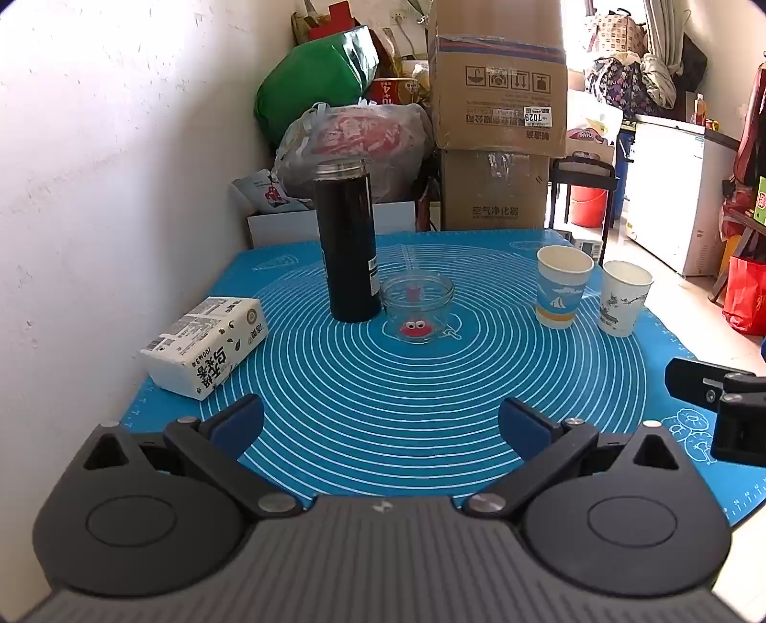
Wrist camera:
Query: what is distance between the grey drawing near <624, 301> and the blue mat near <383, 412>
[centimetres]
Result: 29.6 cm
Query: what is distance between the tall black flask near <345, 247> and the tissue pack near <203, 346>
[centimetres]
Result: 18.9 cm
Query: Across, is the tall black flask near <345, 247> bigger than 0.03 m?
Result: yes
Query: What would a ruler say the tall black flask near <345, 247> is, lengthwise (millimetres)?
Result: 198 mm
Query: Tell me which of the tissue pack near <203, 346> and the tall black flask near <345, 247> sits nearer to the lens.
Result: the tissue pack
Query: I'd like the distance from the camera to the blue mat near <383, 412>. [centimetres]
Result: 31.1 cm
